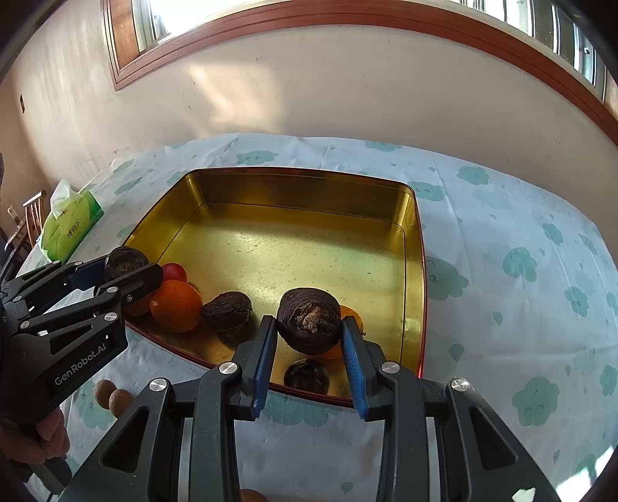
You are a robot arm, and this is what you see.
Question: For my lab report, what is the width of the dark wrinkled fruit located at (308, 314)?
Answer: approximately 3.1 cm

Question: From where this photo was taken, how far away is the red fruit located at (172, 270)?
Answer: approximately 17.4 cm

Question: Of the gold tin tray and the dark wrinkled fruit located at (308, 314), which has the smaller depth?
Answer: the dark wrinkled fruit

